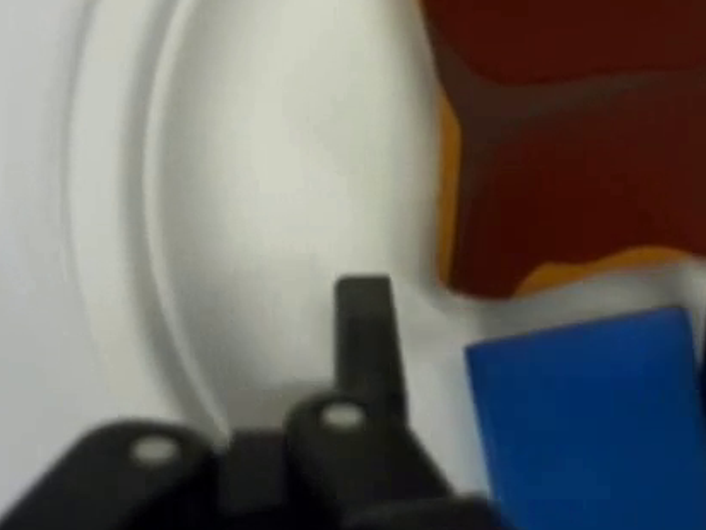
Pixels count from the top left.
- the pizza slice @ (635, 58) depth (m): 0.179
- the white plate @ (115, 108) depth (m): 0.182
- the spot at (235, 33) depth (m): 0.183
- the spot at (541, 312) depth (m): 0.191
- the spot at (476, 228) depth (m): 0.183
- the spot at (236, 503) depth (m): 0.120
